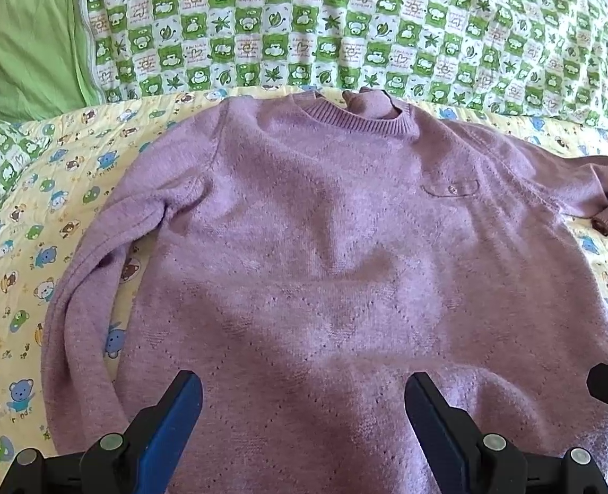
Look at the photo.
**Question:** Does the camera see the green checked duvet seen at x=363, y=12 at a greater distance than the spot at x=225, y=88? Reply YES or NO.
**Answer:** NO.

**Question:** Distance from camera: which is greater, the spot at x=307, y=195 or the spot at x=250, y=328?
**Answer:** The spot at x=307, y=195 is further away.

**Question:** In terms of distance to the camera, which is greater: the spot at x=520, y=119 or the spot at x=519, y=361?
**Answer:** That's the spot at x=520, y=119.

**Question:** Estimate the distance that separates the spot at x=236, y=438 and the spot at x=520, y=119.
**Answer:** roughly 27.5 inches

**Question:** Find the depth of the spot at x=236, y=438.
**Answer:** 6.3 inches, roughly.

